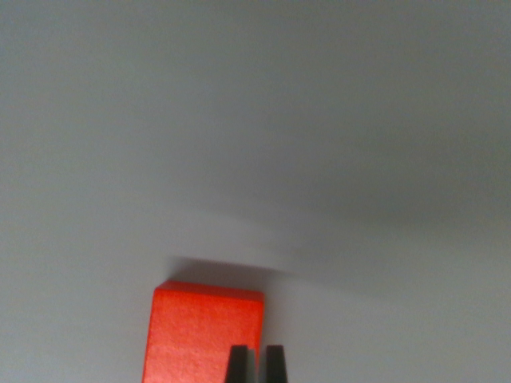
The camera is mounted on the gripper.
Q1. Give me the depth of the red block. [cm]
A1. 19.0 cm.

